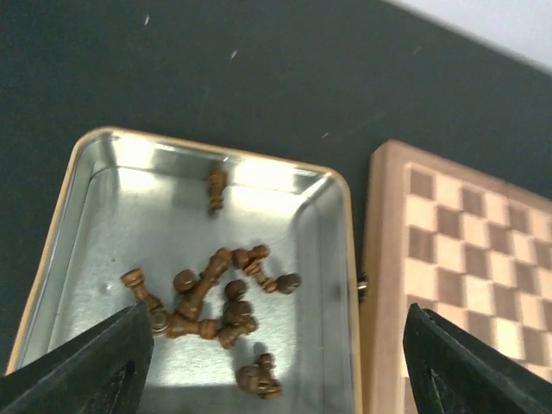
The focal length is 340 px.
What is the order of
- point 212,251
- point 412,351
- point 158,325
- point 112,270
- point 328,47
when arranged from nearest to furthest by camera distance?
1. point 412,351
2. point 158,325
3. point 112,270
4. point 212,251
5. point 328,47

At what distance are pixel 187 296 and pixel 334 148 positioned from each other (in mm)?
196

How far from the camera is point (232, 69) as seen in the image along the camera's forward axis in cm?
32.9

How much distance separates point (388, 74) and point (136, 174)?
0.310 metres

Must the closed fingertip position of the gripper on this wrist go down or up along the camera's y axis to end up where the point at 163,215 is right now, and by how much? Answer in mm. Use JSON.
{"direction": "up", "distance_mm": 29}

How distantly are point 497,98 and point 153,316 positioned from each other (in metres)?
0.499

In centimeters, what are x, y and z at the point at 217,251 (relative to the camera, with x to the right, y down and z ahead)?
(-4.3, 3.1, 24.6)

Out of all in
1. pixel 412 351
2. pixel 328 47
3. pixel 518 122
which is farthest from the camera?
pixel 518 122

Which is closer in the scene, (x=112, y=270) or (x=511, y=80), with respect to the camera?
(x=112, y=270)

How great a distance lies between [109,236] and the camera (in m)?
0.238

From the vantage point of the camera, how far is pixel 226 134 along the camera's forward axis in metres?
0.300

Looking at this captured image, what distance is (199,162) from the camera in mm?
244

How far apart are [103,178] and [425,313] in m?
0.238

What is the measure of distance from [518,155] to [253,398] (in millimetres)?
425

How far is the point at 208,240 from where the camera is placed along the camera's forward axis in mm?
259

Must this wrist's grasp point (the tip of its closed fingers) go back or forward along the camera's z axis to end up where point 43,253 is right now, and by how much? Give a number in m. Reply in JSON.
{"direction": "forward", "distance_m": 0.078}

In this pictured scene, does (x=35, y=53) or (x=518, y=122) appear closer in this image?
(x=35, y=53)

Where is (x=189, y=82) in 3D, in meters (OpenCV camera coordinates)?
(-0.081, -0.116, 0.308)

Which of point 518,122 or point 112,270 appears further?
point 518,122

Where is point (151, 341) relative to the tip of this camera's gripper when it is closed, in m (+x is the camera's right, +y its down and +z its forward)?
(-0.037, 0.005, 0.001)

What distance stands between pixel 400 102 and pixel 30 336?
15.49 inches

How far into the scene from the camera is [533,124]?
46.1 cm

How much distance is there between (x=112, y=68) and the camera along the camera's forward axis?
0.289 meters

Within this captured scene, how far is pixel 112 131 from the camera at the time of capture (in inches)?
8.30

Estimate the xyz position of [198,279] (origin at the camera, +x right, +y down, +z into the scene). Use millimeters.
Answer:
(-56, 50, 240)

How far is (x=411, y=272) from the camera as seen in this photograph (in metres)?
0.280

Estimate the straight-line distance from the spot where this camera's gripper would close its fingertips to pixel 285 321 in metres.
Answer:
0.168
